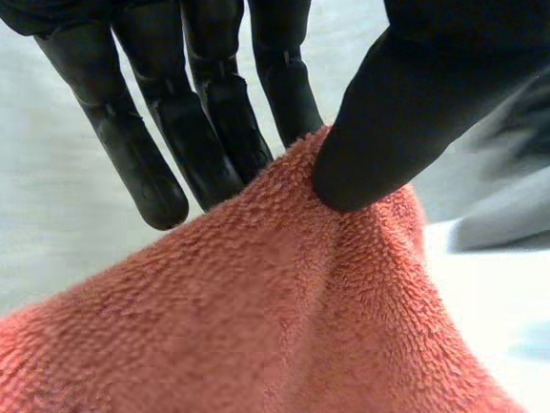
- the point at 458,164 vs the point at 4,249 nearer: the point at 4,249
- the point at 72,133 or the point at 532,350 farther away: the point at 72,133
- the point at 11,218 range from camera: 49.9 centimetres
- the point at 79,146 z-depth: 56.3 centimetres
